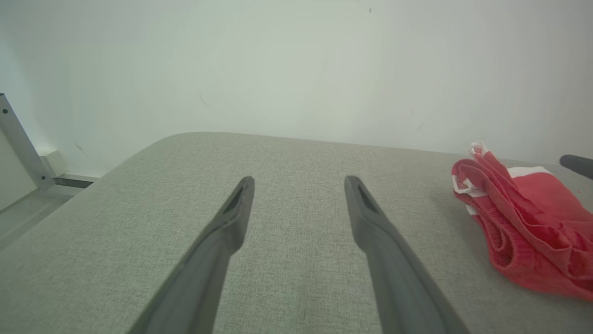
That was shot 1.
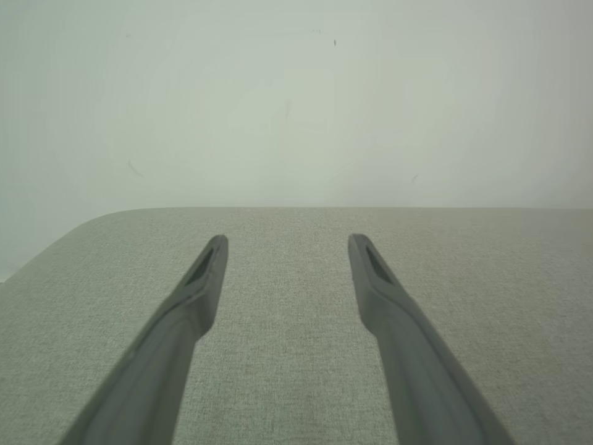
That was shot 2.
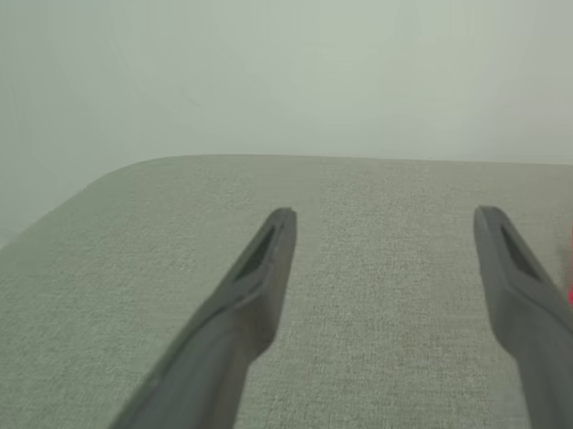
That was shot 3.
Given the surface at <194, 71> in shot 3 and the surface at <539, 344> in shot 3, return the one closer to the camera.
surface at <539, 344> in shot 3
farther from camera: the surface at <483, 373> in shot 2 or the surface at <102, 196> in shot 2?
surface at <102, 196> in shot 2
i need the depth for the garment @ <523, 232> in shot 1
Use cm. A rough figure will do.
18
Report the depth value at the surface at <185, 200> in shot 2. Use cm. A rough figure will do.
66
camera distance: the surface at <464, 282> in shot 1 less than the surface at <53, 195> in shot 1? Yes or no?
yes
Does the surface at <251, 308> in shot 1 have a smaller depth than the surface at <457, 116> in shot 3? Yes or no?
yes
